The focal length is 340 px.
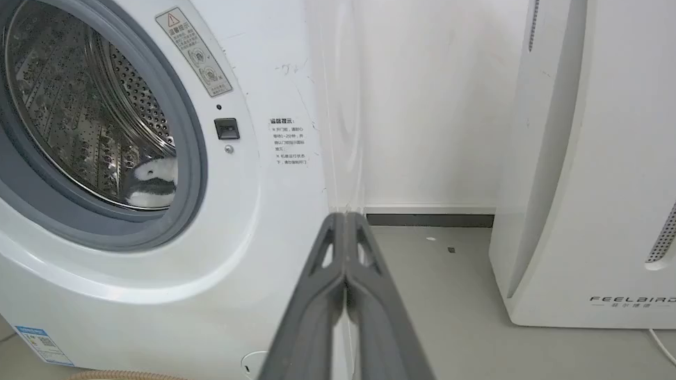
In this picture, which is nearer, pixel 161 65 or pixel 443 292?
pixel 161 65

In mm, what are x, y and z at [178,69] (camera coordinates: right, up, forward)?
(-151, 115, 327)

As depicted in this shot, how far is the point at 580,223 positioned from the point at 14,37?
2.695 ft

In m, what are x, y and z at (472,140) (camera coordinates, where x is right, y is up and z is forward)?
(0.326, 0.120, 0.834)

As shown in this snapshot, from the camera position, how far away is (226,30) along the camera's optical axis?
0.287 m

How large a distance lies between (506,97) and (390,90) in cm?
26.0

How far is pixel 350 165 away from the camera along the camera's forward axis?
1.820 feet

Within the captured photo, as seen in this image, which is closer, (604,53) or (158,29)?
(158,29)

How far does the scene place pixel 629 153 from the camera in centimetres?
43.2

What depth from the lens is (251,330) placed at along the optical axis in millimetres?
479

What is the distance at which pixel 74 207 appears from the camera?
1.651ft

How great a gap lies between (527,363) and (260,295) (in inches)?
19.47

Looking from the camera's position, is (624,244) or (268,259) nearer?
(268,259)

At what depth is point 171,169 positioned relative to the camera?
598 mm

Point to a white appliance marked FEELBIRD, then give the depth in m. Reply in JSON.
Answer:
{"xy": [625, 165], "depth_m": 0.441}

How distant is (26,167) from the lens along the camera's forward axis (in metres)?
0.480

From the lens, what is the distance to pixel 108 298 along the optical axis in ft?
1.623

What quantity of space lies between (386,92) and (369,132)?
106mm
